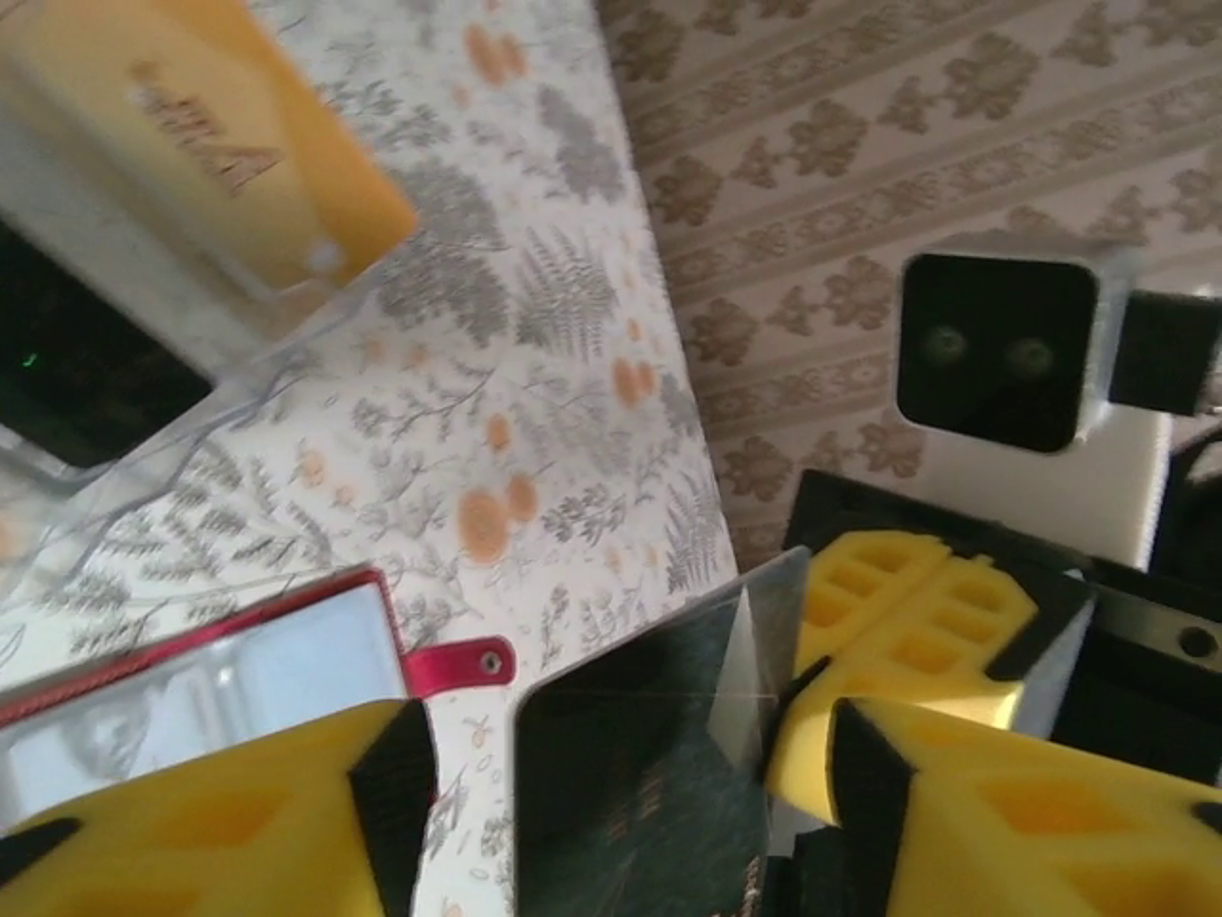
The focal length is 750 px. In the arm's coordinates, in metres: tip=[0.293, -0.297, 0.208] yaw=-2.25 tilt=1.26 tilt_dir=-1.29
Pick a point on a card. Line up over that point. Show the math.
Card: at (640, 774)
Going straight down, the gripper lands at: (631, 732)
Offset right in the picture ≈ 0.002 m
Offset up in the picture ≈ -0.005 m
Picture right, in the arm's axes = (cos(yaw), sin(yaw)) = (cos(-2.25), sin(-2.25)) = (-0.628, -0.778)
Picture up, in the arm's axes = (-sin(yaw), cos(yaw)) = (0.778, -0.628)
Move = offset right · picture right + offset up · picture up = 0.002 · (-0.628, -0.778) + (-0.005) · (0.778, -0.628) = (-0.005, 0.002) m
Target = tip + move = (0.293, -0.297) + (-0.005, 0.002) = (0.288, -0.295) m
Length of the move = √((-0.005)² + 0.002²) = 0.005 m
Lined up before the move (within 0.02 m)? 0.005 < 0.02, so yes
